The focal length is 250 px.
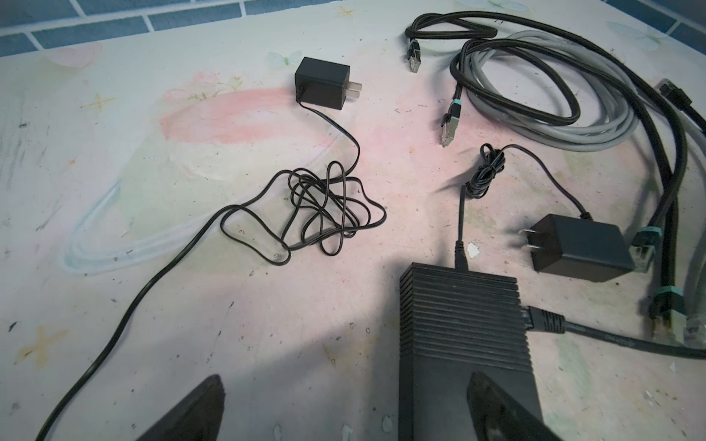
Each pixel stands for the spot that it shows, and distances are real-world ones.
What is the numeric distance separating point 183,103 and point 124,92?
0.212ft

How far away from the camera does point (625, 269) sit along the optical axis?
0.165 metres

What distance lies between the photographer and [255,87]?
27.2 centimetres

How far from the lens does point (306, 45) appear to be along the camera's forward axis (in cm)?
31.8

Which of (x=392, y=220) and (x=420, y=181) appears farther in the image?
(x=420, y=181)

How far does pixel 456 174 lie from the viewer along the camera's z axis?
0.228 meters

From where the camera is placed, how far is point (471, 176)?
0.228 metres

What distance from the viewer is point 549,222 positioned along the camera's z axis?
0.587 feet

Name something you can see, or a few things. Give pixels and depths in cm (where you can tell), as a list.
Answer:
- black cable (546, 323)
- black ribbed box (458, 317): 14.1 cm

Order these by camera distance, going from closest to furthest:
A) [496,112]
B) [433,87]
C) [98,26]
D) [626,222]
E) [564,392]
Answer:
[564,392], [626,222], [496,112], [433,87], [98,26]

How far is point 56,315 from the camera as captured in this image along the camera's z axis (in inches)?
6.14

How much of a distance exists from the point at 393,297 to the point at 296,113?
0.653 feet

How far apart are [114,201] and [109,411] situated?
0.142 m

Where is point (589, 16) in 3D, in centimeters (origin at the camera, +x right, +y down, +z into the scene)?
(39.7, -34.0, 40.2)

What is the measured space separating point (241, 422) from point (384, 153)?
0.219 m

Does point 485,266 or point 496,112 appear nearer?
point 485,266

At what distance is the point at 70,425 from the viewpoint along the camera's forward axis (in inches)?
5.16

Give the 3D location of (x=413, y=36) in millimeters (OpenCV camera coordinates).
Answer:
(87, -238, 308)
